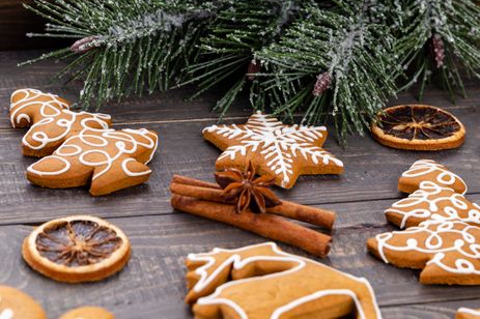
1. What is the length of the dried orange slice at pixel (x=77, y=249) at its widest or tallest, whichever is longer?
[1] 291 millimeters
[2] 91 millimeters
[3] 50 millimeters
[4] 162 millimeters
3
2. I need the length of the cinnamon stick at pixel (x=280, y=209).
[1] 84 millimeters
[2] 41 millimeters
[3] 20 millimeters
1
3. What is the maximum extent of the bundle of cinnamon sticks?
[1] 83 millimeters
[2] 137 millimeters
1
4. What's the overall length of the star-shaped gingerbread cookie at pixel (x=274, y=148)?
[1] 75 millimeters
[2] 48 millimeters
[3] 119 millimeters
1
